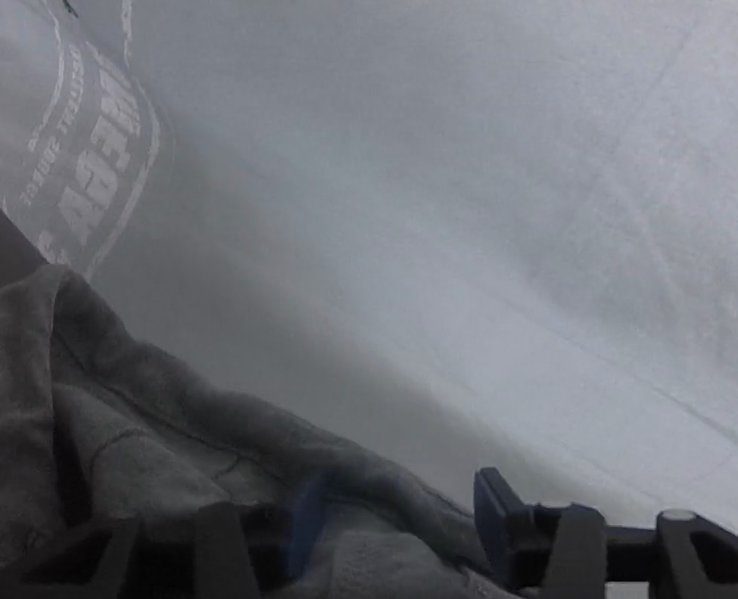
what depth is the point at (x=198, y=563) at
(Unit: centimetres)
Looks like 6.9 centimetres.
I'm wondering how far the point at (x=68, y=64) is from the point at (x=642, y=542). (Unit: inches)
~9.4 inches
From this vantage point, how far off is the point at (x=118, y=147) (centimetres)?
I'd estimate 20.7 centimetres.
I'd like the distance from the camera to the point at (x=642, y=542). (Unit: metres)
0.075 metres or so.
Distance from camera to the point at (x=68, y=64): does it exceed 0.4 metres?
No
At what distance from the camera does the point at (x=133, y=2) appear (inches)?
Depth: 5.1 inches.
